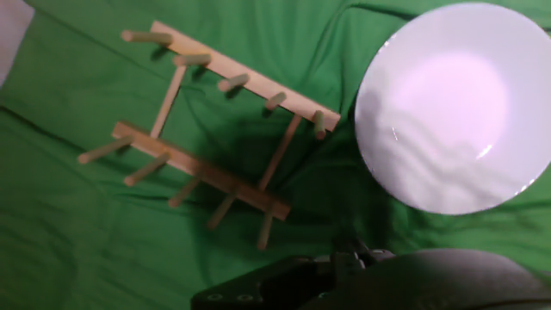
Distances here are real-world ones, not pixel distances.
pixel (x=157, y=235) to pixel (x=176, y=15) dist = 0.251 metres
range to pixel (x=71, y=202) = 0.463 metres
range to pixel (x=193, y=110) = 0.426 metres
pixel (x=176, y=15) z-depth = 0.405 metres
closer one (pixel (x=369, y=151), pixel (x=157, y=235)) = pixel (x=369, y=151)
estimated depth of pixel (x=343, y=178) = 0.433 metres
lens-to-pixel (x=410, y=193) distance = 0.413 metres
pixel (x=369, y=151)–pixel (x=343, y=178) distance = 0.048 metres
